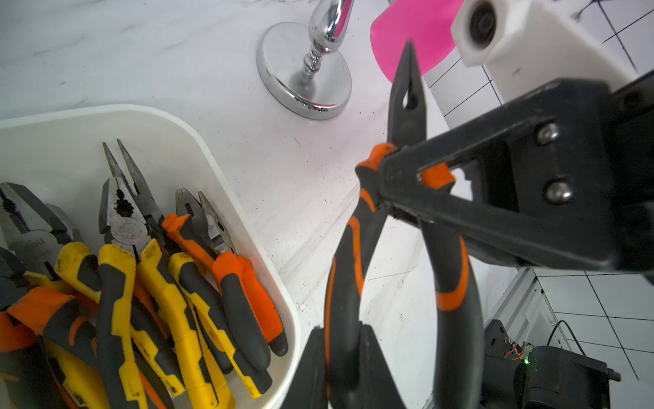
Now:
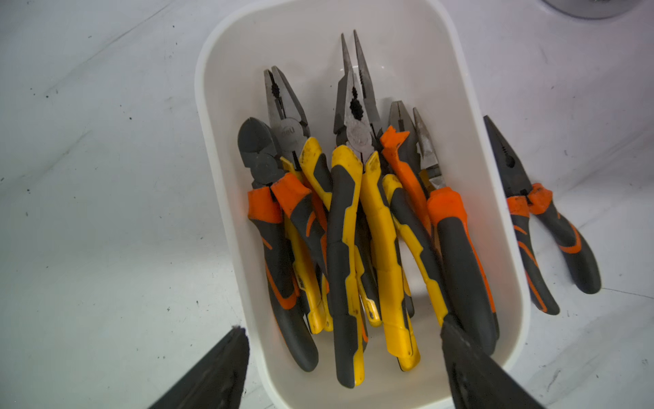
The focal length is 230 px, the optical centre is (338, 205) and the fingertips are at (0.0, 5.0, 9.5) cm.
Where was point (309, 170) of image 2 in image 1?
[70, 276]
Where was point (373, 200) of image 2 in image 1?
[155, 282]
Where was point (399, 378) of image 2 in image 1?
out of view
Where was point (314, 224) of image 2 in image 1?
[81, 328]
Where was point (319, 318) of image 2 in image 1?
out of view
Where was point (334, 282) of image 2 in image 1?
[108, 376]
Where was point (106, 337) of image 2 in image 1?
out of view
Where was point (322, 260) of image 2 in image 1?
[96, 362]
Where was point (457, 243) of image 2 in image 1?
[233, 293]
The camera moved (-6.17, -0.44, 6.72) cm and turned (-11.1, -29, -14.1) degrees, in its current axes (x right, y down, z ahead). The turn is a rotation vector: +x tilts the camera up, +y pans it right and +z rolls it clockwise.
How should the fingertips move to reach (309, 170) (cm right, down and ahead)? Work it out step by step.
Same point in image 1: (70, 276)
Lens distortion: small
Corrected for the turn = (70, 276) rotated by (11.1, 29, 14.1) degrees = (253, 181)
Shift in x = 253 - 309 = -56 px
Pixels from centre = 253 - 338 = -85 px
Depth = (focal length * move right - pixels from centre * move ahead) / shift = (230 * (-6.17) - (-85) * 6.72) / (-56) = (-1419.1 - (-571.2)) / (-56) = -847.9 / (-56) = 15.1 cm
Right of the camera: about -1.9 cm
Down from the camera: about -2.1 cm
Offset = (right, down, depth) - fingertips = (-1.9, -2.1, 15.1) - (0.0, 5.0, 9.5) = (-1.9, -7.1, 5.6) cm
Would closing now pinch that exact spot? no
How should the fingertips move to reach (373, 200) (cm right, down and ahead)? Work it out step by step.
Same point in image 1: (155, 282)
Lens distortion: small
Corrected for the turn = (155, 282) rotated by (11.1, 29, 14.1) degrees = (296, 200)
Shift in x = 296 - 373 = -77 px
Pixels from centre = 296 - 338 = -42 px
Depth = (focal length * move right - pixels from centre * move ahead) / shift = (230 * (-6.17) - (-42) * 6.72) / (-77) = (-1419.1 - (-282.24)) / (-77) = -1136.86 / (-77) = 14.8 cm
Right of the camera = (x - centre x) * depth / focal length = (373 - 338) * 14.8 / 230 = 2.3 cm
Down from the camera = (y - centre y) * depth / focal length = (200 - 205) * 14.8 / 230 = -0.3 cm
Offset = (right, down, depth) - fingertips = (2.3, -0.3, 14.8) - (0.0, 5.0, 9.5) = (2.3, -5.3, 5.3) cm
Would closing now pinch that exact spot? no
